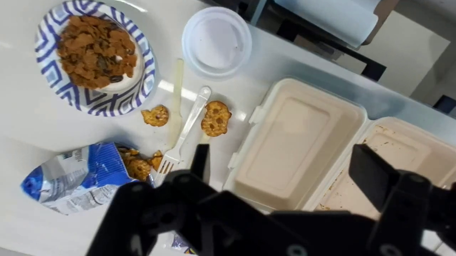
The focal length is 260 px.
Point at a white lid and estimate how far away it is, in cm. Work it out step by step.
Pixel: (216, 35)
Edge pixels: (191, 67), (241, 17)
Size in pixels = √((241 − 191)² + (67 − 17)²) = 71 px
Actual size ≈ 9.5 cm
Distance from the camera = focal length × actual size / size in pixels = 260 × 9.5 / 71 = 34.8 cm
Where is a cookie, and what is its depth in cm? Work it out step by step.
Pixel: (214, 122)
Edge pixels: (211, 136), (221, 101)
Size in pixels = √((221 − 211)² + (136 − 101)²) = 36 px
Actual size ≈ 5.8 cm
Distance from the camera = focal length × actual size / size in pixels = 260 × 5.8 / 36 = 41.9 cm
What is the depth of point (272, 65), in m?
0.37
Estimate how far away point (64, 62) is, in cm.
35.8
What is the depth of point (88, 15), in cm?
33.1
